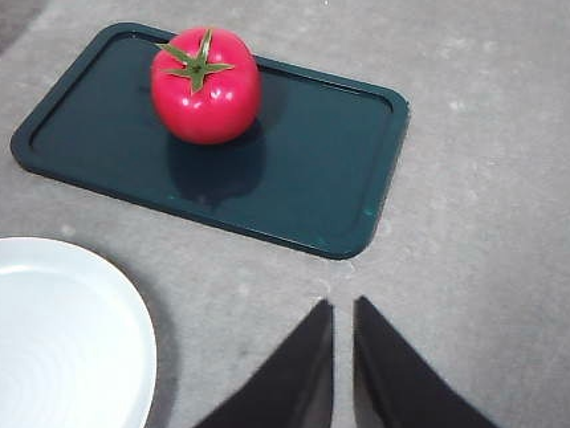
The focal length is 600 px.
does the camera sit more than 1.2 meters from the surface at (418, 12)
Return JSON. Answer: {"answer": false}
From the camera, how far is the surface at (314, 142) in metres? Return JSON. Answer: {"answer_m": 0.455}
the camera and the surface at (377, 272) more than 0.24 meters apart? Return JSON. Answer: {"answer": true}
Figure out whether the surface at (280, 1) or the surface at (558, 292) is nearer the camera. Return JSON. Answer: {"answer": "surface at (558, 292)"}
